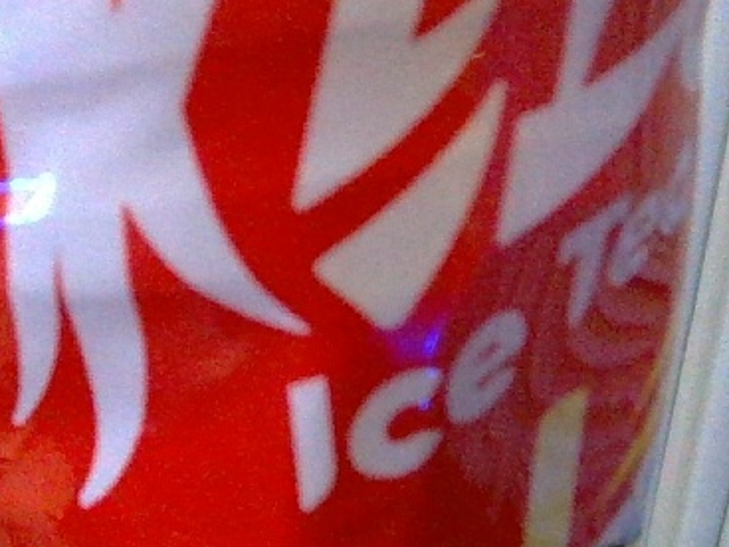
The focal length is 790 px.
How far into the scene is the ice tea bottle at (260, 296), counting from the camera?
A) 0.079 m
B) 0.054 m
B
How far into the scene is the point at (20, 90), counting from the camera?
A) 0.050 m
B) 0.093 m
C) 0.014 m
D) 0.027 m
A
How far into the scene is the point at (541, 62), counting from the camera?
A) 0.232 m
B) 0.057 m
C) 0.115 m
B
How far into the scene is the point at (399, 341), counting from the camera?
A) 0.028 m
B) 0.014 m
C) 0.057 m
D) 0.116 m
C
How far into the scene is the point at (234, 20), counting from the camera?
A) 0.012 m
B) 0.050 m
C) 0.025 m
B
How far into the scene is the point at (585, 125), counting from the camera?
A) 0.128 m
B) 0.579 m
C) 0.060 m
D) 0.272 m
C
